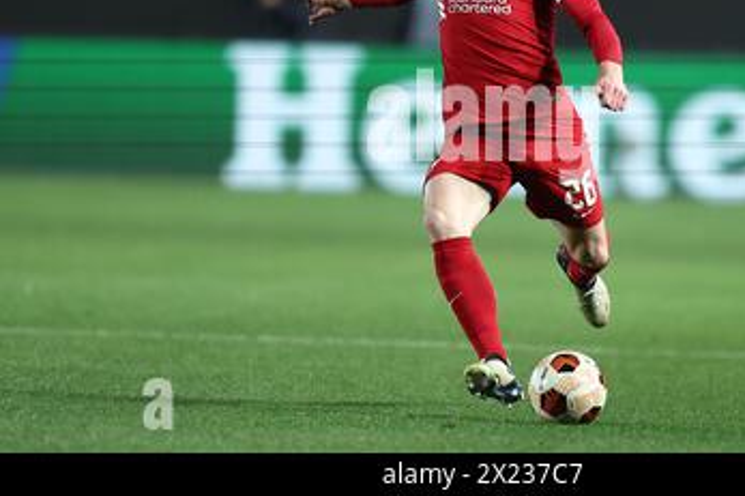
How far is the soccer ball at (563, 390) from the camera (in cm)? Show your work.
Edges: (527, 389), (608, 389)
True size ≈ 32.5 cm
Size in the image = 608 - 527 = 81 px
Focal length ≈ 4170 px
Depth = focal length * true size / size in the image = 4170 * 32.5 / 81 = 1673.1 cm
